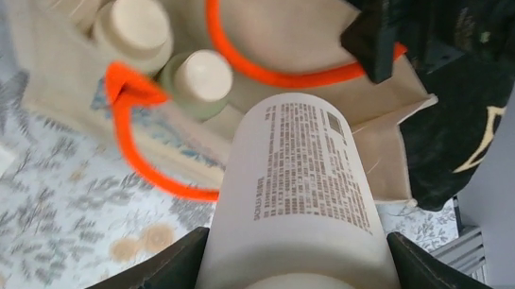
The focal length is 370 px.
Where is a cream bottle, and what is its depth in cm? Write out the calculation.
Position in the image: (198, 78)
Endpoints: (177, 55), (224, 107)
Size in the image = √((224 − 177)² + (107 − 55)²) = 70 px
Physical size ≈ 6.4 cm
Depth = focal length × physical size ÷ size in the image = 370 × 6.4 ÷ 70 = 33.8 cm
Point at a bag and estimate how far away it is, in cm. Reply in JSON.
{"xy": [282, 20], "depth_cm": 34.3}
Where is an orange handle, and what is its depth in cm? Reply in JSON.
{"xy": [128, 90], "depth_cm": 22.2}
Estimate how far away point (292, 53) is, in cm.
37.6
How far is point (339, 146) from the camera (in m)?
0.164
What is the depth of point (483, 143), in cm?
54.8
